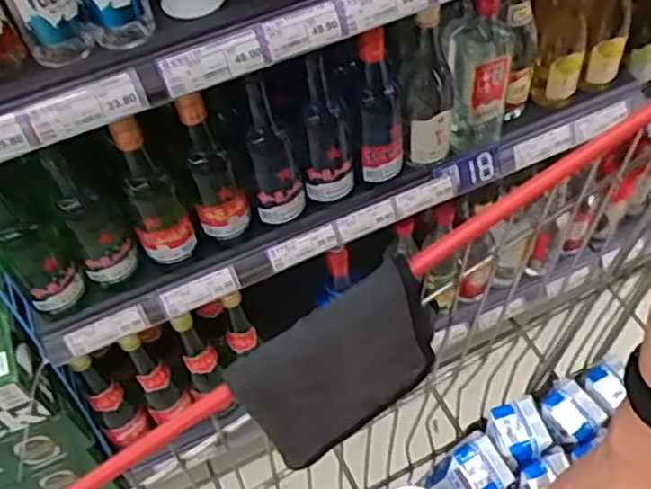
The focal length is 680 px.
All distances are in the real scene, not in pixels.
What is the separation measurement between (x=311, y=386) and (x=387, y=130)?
48.9 centimetres

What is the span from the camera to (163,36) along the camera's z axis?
604 mm

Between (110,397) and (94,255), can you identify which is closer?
(94,255)

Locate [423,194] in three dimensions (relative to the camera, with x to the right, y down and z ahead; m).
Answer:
(0.132, -0.067, 0.922)

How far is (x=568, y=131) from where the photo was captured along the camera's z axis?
96.0 cm

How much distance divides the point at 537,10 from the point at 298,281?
0.49 meters

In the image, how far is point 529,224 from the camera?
3.629ft

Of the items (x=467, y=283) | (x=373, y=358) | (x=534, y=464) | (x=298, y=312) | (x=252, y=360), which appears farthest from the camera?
(x=467, y=283)

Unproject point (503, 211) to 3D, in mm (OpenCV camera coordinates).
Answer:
(105, -19, 405)

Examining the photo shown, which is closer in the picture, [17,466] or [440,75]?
[440,75]

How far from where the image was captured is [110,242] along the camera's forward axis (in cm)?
79.2

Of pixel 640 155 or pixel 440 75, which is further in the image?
pixel 640 155

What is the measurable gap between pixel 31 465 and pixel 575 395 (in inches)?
29.24

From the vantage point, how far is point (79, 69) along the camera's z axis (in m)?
0.60

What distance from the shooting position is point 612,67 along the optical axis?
964 mm

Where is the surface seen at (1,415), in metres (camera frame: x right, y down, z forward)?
(-0.395, 0.209, 0.833)

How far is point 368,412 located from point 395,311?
114 mm

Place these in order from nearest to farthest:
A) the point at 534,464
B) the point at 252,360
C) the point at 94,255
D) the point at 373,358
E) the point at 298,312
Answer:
the point at 252,360, the point at 373,358, the point at 534,464, the point at 94,255, the point at 298,312

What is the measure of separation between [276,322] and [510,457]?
48.9 cm

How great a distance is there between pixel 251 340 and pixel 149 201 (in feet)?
1.00

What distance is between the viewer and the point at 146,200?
0.77 meters

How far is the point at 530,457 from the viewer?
0.61m

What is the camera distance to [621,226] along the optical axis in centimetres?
116.0
